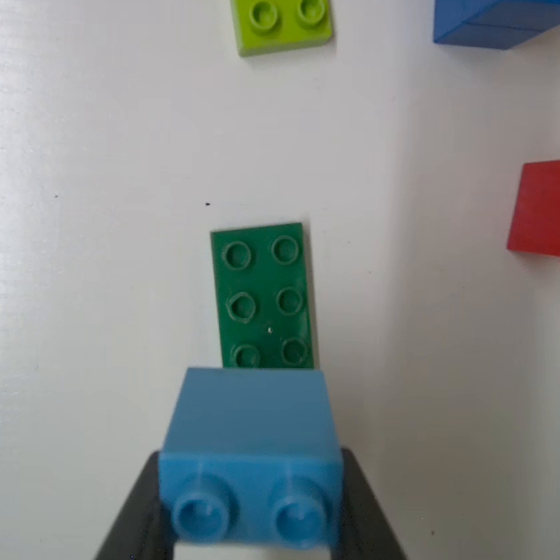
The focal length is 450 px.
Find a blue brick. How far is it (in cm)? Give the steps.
Position in the image: (250, 457)
Opposite edges: (159, 455), (341, 460)
Size in pixels = sqrt((341 - 159)^2 + (460 - 455)^2) = 182 px
Real size: about 3.1 cm
Distance from the camera = focal length * real size / size in pixels = 450 * 3.1 / 182 = 7.7 cm
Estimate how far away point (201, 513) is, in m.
0.076
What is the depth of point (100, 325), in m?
0.156
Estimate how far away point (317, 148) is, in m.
0.163
